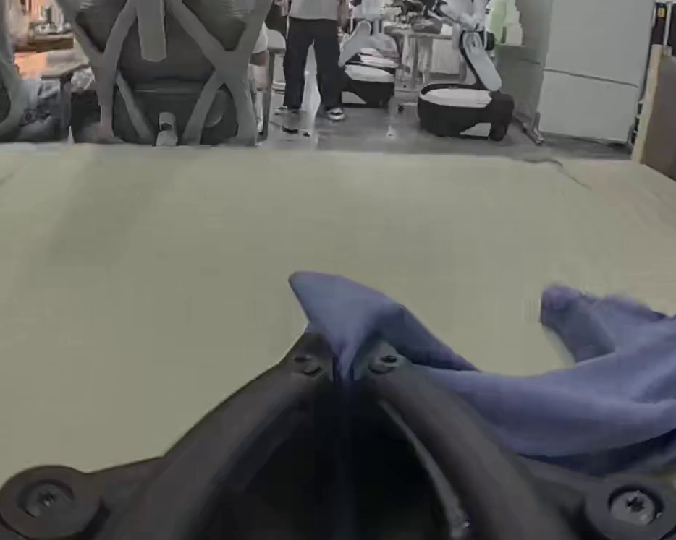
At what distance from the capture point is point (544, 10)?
2431 mm

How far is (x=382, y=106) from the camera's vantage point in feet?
11.400

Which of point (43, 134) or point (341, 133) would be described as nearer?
point (43, 134)

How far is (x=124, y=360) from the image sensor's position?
1.254 ft

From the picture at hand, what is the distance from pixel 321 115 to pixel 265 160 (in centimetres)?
243.4

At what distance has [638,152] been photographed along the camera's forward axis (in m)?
1.050

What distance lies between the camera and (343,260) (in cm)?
57.3

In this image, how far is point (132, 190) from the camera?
2.309 ft

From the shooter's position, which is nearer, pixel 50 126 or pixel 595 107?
pixel 50 126

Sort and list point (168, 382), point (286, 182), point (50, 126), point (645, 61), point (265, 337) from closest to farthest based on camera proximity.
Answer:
point (168, 382) < point (265, 337) < point (286, 182) < point (50, 126) < point (645, 61)

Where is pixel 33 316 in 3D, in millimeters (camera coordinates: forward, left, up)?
(403, 350, -77)

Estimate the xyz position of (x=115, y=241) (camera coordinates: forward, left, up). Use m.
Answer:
(0.558, 0.329, 0.028)

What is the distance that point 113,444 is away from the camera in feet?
0.994

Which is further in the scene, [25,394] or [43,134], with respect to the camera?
[43,134]

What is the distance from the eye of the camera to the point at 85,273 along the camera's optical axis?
48.6cm

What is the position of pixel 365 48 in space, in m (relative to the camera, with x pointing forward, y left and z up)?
(3.663, -0.284, 2.189)

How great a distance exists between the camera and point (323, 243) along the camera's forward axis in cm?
60.6

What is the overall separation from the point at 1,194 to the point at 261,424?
0.849 m

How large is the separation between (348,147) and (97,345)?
2231mm

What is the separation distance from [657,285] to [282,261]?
1.871ft

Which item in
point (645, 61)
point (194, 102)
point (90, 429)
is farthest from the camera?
point (645, 61)

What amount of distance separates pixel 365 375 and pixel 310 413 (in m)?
0.016

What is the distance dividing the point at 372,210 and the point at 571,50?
2907 mm
